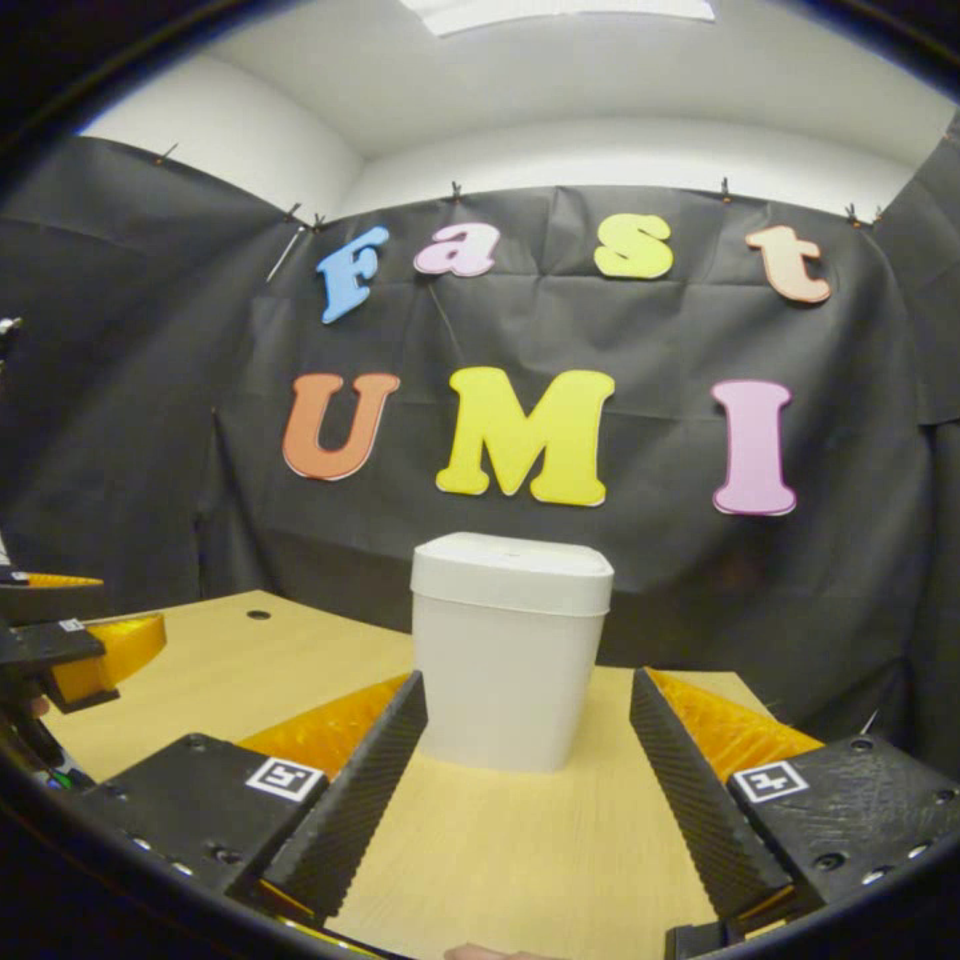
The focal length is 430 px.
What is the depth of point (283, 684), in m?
0.50
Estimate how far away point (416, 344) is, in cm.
91.0
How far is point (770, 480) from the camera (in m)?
0.70
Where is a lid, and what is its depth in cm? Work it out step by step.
Position in the image: (474, 568)
Opposite edges: (414, 562), (611, 585)
Span in pixels = sqrt((611 - 414)**2 + (585 - 562)**2) = 198 px
True span ~ 18.8 cm
Depth = focal length * true span / span in pixels = 430 * 18.8 / 198 = 40.8 cm
